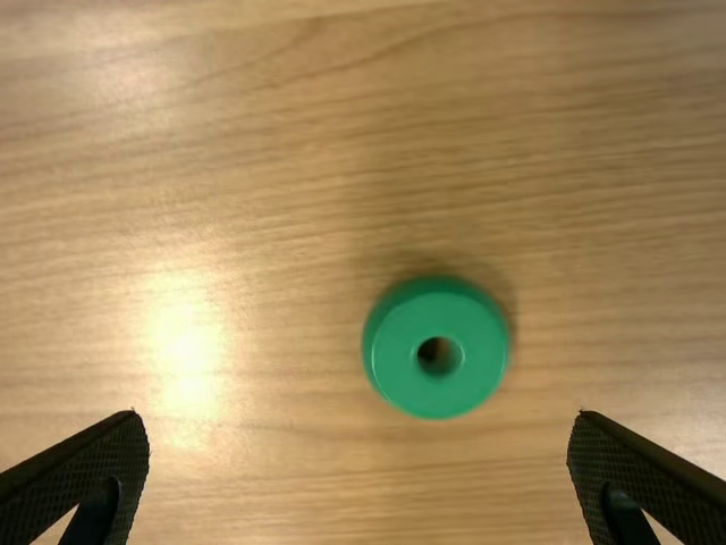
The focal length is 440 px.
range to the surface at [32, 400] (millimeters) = 197
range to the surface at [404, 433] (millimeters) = 195
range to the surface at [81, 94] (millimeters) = 170
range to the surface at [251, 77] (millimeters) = 168
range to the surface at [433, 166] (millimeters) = 172
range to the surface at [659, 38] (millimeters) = 161
